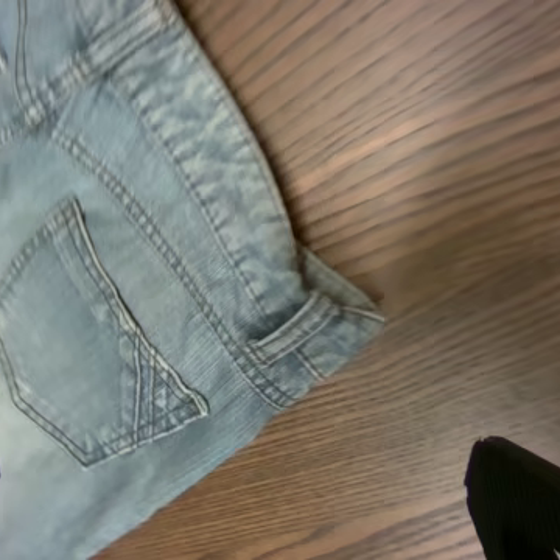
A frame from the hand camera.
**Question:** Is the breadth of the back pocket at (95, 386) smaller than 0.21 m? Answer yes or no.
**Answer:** yes

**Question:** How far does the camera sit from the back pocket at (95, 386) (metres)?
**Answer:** approximately 0.296 m

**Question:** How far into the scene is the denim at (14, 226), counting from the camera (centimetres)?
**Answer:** approximately 29.4 cm

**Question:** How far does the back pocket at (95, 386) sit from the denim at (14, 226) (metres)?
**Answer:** approximately 0.105 m

